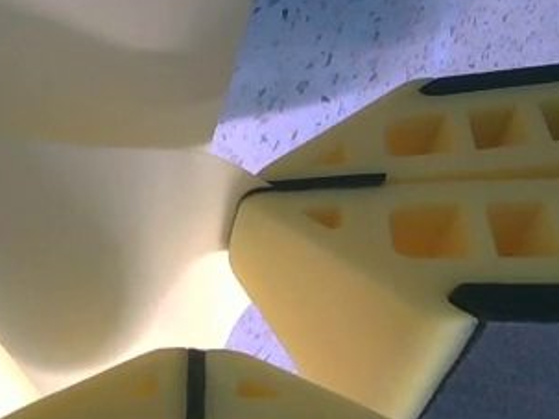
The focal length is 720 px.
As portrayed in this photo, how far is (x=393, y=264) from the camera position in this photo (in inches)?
3.81

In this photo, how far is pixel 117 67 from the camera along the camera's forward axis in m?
0.109

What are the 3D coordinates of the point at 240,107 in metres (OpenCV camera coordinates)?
(-0.008, -0.020, 0.142)

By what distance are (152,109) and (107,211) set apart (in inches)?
0.74

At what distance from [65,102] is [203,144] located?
0.038 m

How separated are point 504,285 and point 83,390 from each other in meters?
0.051

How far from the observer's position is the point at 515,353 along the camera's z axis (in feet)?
0.300

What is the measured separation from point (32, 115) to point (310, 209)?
0.043 metres

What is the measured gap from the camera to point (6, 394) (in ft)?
0.404

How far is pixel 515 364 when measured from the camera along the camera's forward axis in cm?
9.3

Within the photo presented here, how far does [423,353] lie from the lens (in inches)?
3.67

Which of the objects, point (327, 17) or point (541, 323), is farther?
point (327, 17)

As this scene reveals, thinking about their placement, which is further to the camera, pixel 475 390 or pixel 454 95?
pixel 454 95

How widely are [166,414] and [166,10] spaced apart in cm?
6.5

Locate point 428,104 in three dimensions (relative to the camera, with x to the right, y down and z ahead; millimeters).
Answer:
(25, -18, 123)

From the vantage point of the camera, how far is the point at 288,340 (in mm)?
115

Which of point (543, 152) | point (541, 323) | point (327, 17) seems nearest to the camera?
point (541, 323)

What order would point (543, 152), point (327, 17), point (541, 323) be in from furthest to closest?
point (327, 17), point (543, 152), point (541, 323)

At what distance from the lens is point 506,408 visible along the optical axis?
9.9 centimetres

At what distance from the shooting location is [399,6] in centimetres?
17.8

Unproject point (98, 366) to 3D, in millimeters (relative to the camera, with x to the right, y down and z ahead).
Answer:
(-33, 28, 130)

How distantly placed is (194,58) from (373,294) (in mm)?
53

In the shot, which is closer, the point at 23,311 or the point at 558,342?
the point at 558,342
